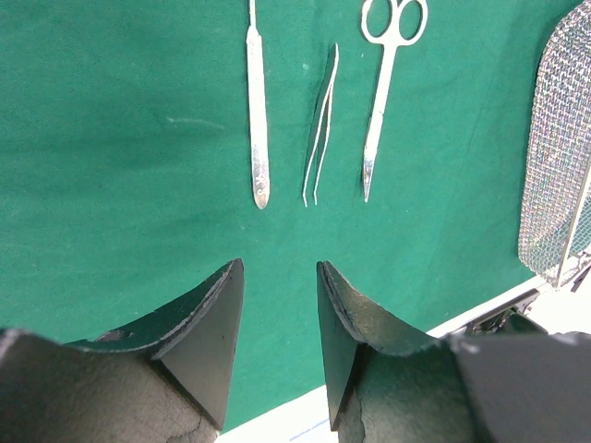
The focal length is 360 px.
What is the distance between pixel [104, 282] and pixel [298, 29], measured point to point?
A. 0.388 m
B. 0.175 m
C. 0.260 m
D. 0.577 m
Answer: B.
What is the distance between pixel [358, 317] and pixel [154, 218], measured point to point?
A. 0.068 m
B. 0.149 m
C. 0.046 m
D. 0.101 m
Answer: B.
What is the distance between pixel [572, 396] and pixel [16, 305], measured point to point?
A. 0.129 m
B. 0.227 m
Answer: B.
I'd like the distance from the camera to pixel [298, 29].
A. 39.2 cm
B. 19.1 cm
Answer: B.
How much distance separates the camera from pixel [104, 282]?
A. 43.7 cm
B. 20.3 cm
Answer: B.
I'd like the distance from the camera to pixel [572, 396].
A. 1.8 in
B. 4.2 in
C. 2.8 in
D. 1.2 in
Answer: D.
